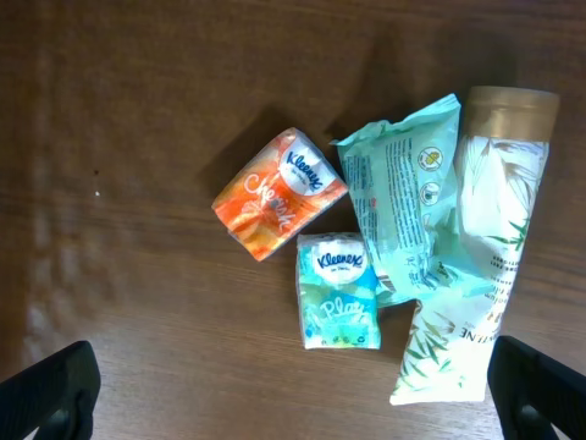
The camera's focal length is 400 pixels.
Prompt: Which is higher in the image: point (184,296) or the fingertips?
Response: point (184,296)

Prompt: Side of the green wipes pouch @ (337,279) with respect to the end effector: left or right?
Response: right

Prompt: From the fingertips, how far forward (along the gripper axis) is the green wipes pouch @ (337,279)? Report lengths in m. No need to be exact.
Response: 0.14 m

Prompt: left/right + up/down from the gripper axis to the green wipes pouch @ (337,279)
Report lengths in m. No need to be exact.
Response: 0.03 m right, then 0.07 m down

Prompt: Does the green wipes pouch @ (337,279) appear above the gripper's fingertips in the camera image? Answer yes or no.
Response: yes

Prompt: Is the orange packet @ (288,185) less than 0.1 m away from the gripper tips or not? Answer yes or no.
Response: no

